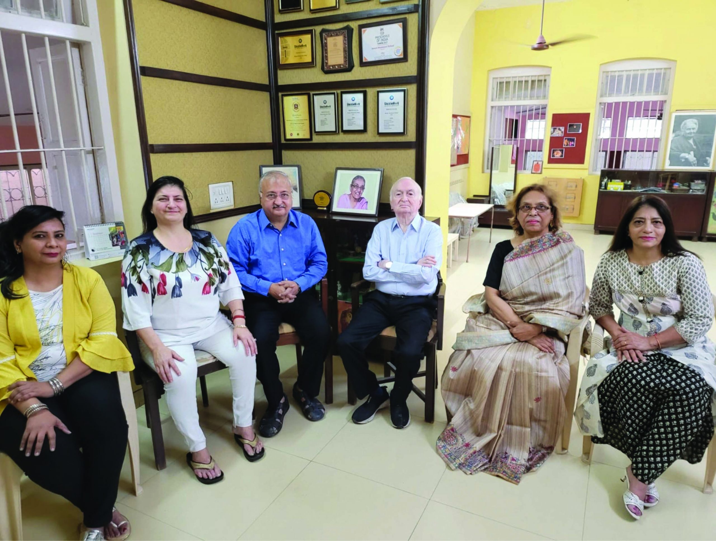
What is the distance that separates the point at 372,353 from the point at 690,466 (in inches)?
71.6

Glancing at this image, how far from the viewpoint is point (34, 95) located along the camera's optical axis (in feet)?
7.57

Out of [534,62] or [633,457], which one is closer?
[633,457]

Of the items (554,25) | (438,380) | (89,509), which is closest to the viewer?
(89,509)

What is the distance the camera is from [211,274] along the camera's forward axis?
224 cm

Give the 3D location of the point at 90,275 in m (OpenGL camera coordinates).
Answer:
(-1.06, -0.02, -1.93)

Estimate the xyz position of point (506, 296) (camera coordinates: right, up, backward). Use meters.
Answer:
(0.74, -0.13, -2.41)

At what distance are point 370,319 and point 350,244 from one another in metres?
0.92

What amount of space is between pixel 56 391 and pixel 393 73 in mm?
2489

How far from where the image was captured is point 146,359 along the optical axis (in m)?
2.16

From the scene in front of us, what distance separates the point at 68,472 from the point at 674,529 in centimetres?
222

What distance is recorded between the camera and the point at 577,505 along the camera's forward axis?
1.96 m

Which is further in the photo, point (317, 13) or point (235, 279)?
point (317, 13)

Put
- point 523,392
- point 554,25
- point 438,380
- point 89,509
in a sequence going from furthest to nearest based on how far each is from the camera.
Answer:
point 554,25 → point 438,380 → point 523,392 → point 89,509

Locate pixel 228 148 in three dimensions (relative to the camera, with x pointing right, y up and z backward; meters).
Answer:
(-0.84, 0.79, -3.17)

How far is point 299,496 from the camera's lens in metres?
2.04

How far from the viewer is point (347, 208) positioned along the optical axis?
3.28 meters

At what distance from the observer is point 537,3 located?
7254 mm

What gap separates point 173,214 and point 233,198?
1.18 metres

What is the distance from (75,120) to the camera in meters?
2.50

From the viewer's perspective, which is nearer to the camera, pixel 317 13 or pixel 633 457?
pixel 633 457

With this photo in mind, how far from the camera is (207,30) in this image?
2951mm

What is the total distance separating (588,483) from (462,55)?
6.73 meters
